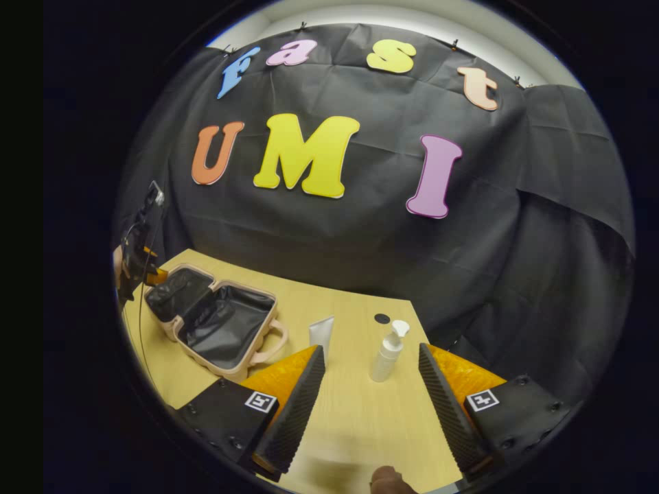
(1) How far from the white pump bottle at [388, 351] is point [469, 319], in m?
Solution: 0.716
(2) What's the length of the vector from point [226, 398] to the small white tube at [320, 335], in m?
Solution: 0.348
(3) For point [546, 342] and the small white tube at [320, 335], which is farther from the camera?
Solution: point [546, 342]
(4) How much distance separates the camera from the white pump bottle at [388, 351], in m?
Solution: 0.379
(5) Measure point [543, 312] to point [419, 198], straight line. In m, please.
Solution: 0.684
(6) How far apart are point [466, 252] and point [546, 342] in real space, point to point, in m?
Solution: 0.537
